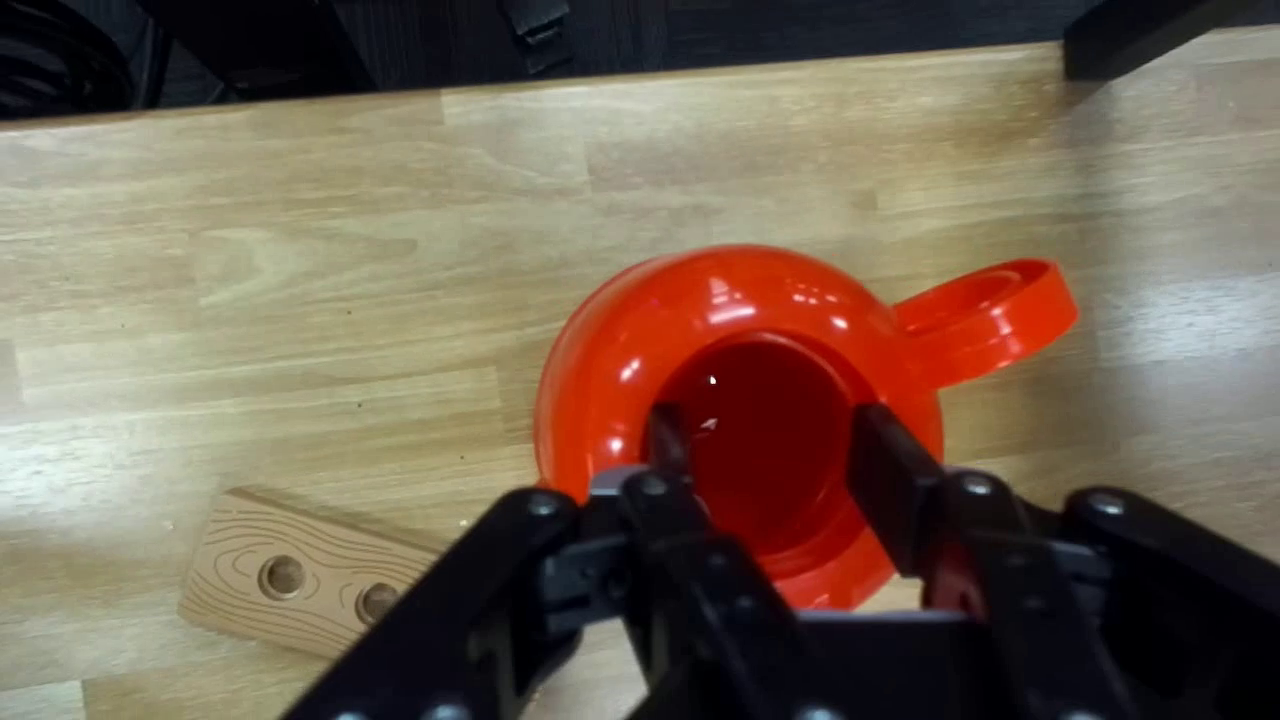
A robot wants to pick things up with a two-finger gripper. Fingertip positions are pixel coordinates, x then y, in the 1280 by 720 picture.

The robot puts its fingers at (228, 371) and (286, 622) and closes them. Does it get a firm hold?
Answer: No

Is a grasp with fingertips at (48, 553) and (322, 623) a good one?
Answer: No

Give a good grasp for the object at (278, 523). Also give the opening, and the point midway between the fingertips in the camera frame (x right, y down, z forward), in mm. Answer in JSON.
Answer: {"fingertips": [[238, 692], [343, 466]], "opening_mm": 77, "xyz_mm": [-110, 68, 231]}

